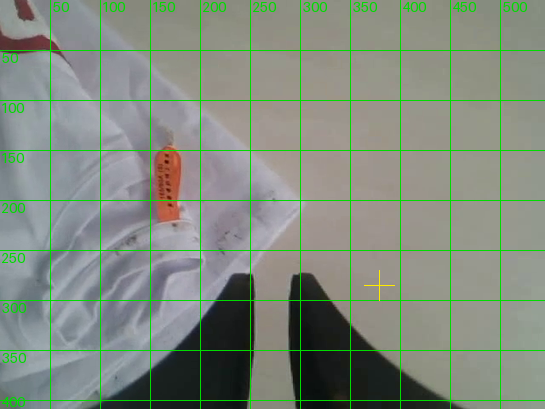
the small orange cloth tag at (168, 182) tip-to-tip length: 54 mm.
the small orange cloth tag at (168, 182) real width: 17 mm.
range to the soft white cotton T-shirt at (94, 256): 273 mm.
